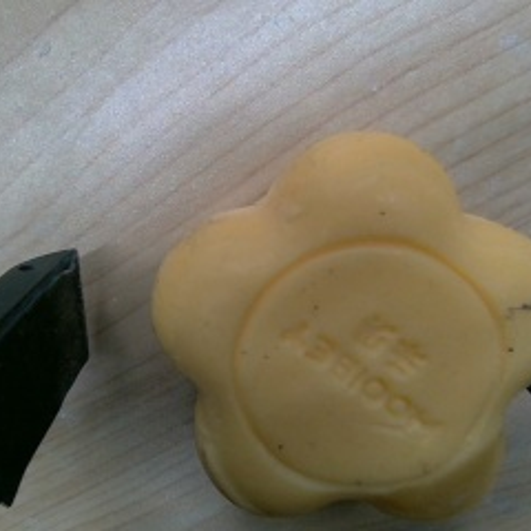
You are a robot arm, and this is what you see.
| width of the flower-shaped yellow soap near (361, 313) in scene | 5.3 cm |
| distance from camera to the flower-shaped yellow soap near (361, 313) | 6.2 cm |
